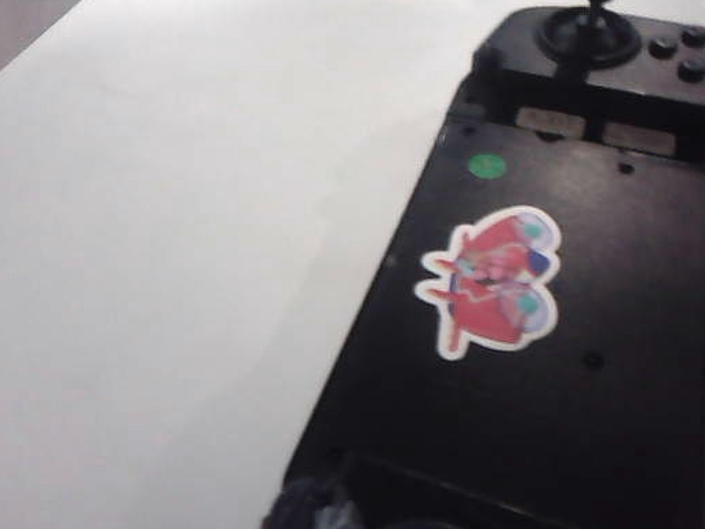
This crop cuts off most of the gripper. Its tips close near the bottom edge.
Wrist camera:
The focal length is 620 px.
Teleop check — nudging the hand 6.1 inches forward, would it still be short of the red cartoon sticker? True or false?

False

The red cartoon sticker is on the left or the right of the end effector?

Right

